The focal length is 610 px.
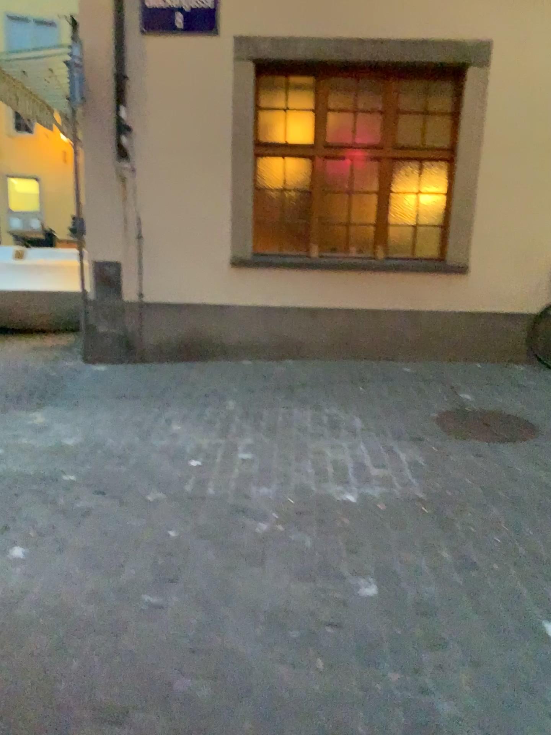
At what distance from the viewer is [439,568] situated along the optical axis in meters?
2.54

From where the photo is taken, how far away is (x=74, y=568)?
8.25 feet

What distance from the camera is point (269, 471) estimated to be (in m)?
3.64

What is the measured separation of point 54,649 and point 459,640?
4.43 feet

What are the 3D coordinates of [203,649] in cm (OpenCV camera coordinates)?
(-23, 96, 202)

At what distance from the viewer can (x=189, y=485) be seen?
341 cm

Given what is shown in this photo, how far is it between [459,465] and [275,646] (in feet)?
6.83

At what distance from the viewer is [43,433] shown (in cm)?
434

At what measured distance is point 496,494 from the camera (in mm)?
3320

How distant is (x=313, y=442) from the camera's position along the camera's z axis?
13.7 feet

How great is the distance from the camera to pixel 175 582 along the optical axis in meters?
2.40

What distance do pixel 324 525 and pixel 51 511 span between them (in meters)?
1.38

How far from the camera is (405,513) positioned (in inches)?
120

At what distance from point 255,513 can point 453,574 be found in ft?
3.24

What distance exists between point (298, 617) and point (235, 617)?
226 millimetres

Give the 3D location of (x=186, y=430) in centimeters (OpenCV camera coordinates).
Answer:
(-64, 52, 445)

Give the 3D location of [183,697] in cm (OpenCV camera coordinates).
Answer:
(-27, 101, 182)
